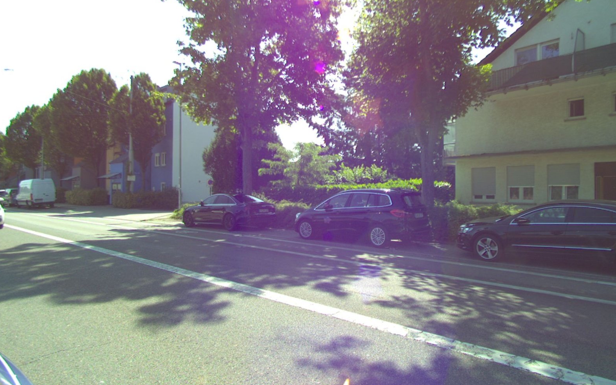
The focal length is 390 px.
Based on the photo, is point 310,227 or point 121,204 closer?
point 310,227

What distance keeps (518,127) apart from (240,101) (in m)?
12.9

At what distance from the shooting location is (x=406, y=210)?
10517 millimetres

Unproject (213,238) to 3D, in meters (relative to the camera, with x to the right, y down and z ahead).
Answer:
(-3.08, 1.47, 13.01)

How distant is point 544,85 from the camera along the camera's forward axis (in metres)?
16.0

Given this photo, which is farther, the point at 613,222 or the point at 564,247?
the point at 564,247

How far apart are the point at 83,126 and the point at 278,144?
78.3 ft

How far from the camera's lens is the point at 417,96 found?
1298 cm

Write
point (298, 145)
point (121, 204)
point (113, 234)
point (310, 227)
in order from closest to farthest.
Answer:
point (310, 227)
point (113, 234)
point (298, 145)
point (121, 204)

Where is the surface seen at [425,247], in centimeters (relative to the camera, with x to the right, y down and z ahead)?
(330, 150, 1083)

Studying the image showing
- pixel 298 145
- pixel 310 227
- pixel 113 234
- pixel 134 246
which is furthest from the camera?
pixel 298 145

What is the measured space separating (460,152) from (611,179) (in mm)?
6736

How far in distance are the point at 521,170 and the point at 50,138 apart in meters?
48.4

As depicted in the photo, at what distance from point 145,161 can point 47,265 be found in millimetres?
27513

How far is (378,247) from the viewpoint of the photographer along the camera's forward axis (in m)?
10.7

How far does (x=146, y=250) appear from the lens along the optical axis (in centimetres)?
956

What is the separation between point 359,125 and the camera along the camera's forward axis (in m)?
35.0

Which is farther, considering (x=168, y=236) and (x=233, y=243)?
(x=168, y=236)

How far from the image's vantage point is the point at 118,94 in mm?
32580

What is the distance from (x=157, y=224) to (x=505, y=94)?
17.6 m

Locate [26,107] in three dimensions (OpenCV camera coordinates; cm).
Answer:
(-3868, -1138, 5474)

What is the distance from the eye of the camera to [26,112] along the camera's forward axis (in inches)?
2135

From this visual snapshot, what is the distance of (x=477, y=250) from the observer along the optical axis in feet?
29.7
